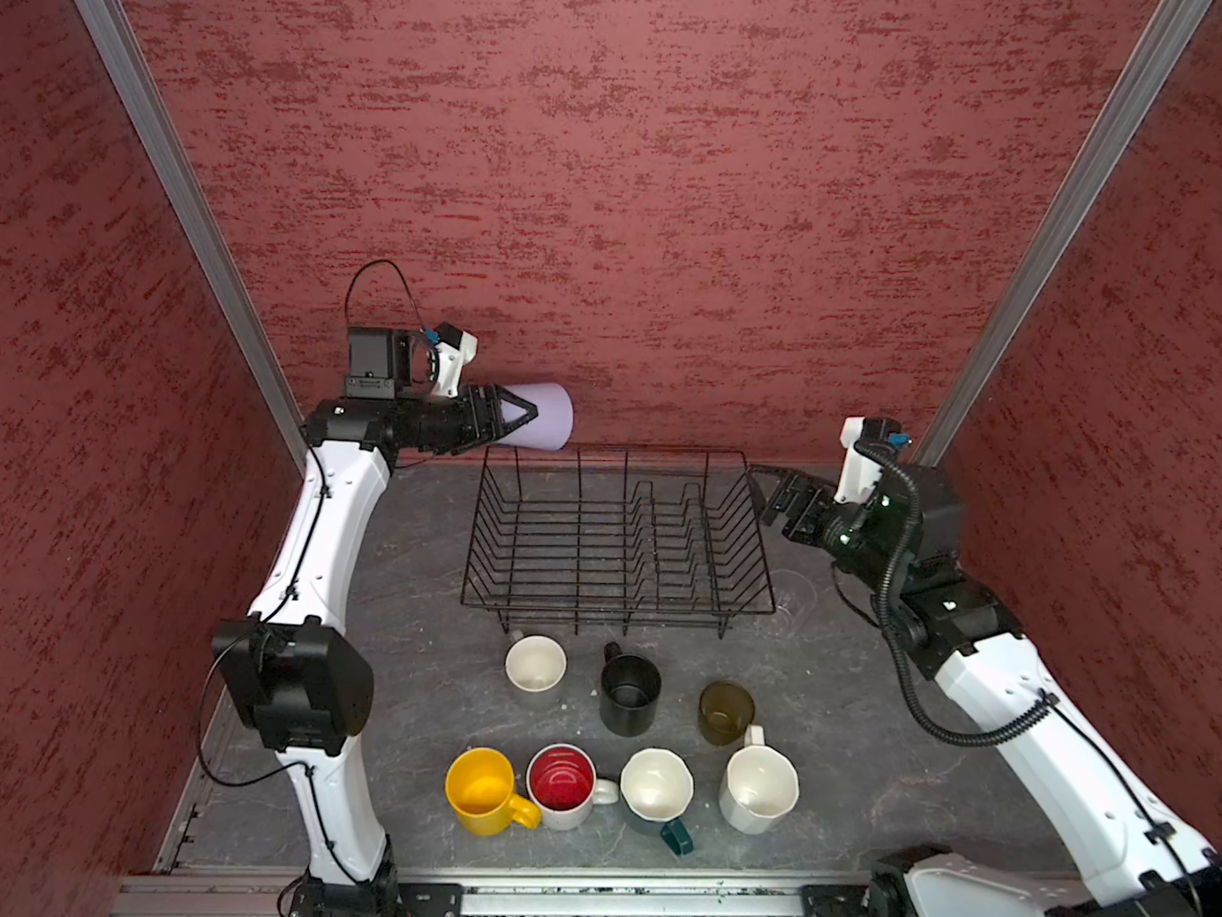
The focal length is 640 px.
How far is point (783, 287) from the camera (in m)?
0.98
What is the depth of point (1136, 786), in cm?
43.0
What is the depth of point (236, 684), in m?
0.51
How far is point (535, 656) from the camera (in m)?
0.90
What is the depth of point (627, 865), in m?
0.80
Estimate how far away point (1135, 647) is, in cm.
79.3
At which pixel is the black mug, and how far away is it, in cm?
(629, 685), 91.3 cm
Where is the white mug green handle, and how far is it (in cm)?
(658, 782), 81.8 cm
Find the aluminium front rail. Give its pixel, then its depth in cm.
(180, 913), 76.6 cm
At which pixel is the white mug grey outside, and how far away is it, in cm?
(532, 662), 90.9 cm
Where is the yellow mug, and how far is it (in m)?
(480, 783), 0.840 m
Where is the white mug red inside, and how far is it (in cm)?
(563, 781), 85.6 cm
